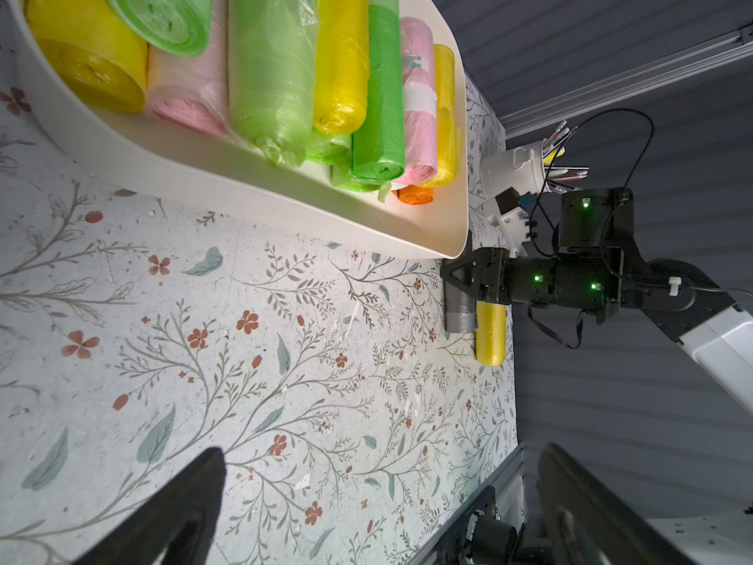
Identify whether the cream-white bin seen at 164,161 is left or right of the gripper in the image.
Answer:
left
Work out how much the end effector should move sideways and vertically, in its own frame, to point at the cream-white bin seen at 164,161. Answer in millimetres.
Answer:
left by 89, then up by 70
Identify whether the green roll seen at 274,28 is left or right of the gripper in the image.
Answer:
left
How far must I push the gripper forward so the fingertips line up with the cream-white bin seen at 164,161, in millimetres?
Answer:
77
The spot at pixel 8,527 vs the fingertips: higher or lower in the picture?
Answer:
lower
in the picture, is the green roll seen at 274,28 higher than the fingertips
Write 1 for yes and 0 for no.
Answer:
1
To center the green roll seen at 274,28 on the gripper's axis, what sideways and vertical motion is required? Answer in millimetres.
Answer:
left by 56, then up by 125
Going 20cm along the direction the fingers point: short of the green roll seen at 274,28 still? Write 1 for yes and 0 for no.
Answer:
0
